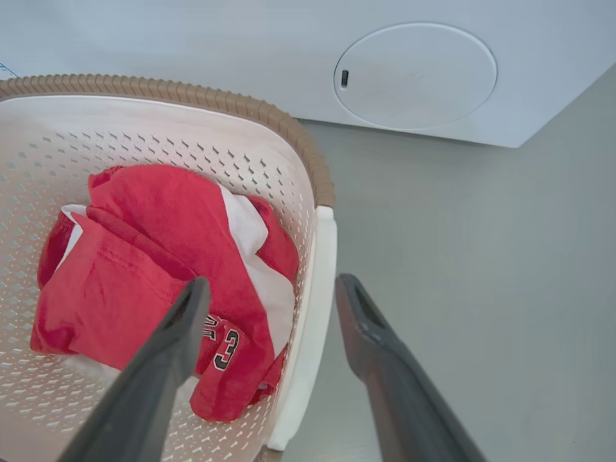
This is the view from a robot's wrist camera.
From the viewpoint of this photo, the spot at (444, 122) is 27.1 cm away.
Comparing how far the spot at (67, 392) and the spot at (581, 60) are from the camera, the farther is the spot at (67, 392).
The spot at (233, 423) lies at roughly 22.2 cm from the camera.
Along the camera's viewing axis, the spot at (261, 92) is 27.1 cm out.
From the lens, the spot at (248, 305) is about 21.5 cm away.
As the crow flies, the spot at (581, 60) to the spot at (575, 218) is 15.1 cm.
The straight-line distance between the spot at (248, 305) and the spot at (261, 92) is 18.2 cm.
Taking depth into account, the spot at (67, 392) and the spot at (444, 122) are 37.6 cm apart.
